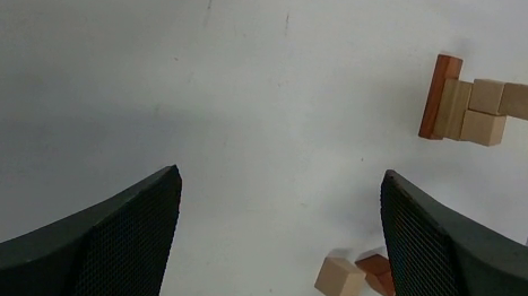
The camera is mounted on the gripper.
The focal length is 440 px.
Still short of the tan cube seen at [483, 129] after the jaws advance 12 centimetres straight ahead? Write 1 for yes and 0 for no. 1
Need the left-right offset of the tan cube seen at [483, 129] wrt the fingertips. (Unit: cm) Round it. 18 centimetres right
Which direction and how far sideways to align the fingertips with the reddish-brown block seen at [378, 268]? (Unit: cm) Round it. 9 centimetres right
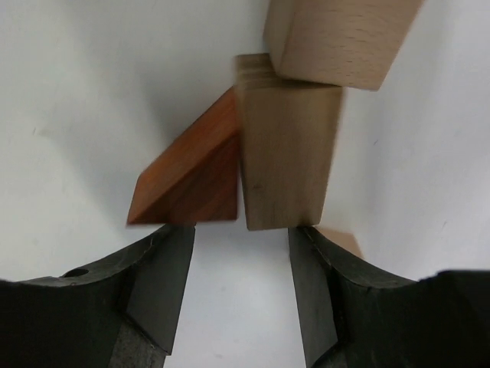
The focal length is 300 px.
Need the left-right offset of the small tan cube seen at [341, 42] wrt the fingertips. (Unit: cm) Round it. 3 centimetres right
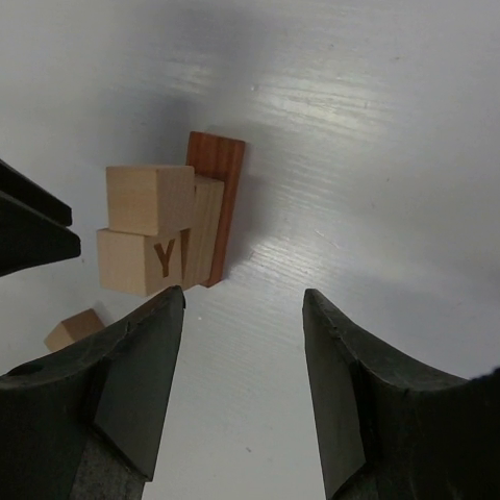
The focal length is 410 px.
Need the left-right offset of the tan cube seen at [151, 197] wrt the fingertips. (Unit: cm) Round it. 4 centimetres left
